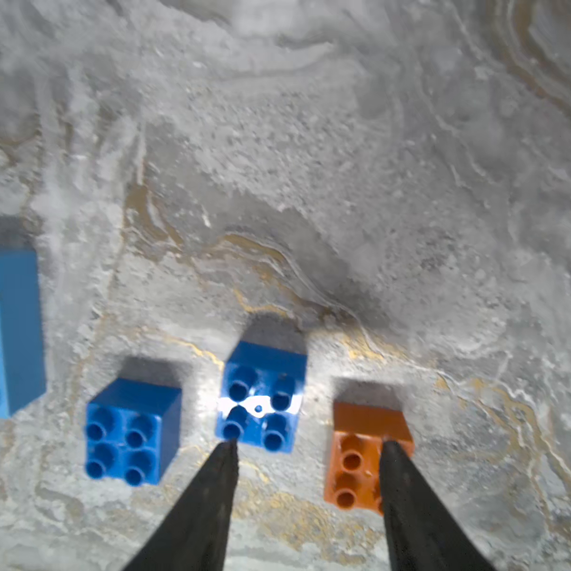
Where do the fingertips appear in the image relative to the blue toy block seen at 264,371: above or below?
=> below
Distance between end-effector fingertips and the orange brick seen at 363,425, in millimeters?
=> 41 millimeters
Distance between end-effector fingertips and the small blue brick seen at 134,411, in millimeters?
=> 78 millimeters
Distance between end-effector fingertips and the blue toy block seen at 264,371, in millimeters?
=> 36 millimeters
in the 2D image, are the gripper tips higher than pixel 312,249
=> no
